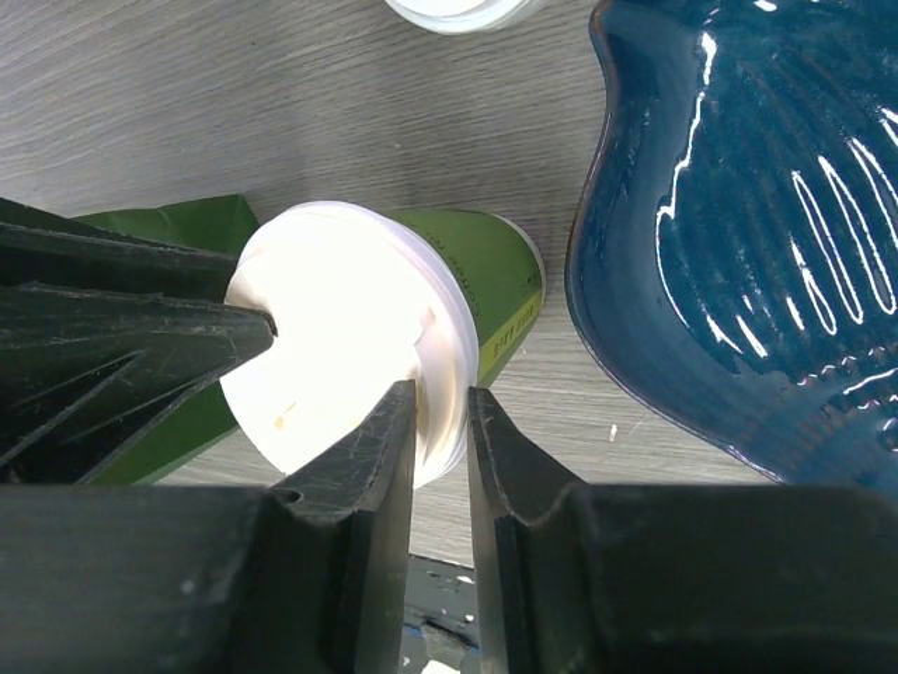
sideways move needed to align with the white lid at column 337, row 325?
Left by 28 millimeters.
Is the fingertip distance to the blue dish at column 744, row 239 shorter than 200 millimeters?
Yes.
How far must the arm move sideways so the gripper is aligned with the green cup at column 493, row 268?
Right by 16 millimeters.
What is the depth value of the white lid at column 337, row 325?
147 millimeters.
What advance is still needed to bring the fingertips level with the green cup at column 493, row 268?
48 millimeters.
